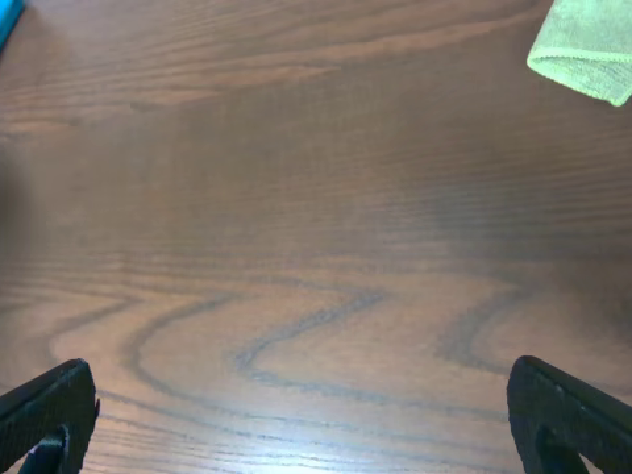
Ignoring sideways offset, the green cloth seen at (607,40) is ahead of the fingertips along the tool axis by 22 centimeters.
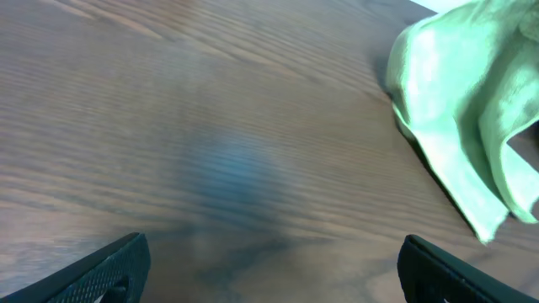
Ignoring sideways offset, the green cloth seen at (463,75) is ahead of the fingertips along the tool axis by 28 centimeters.
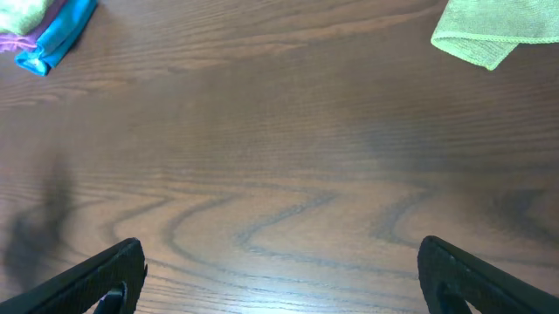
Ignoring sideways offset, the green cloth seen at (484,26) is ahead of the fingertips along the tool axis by 22 centimeters.
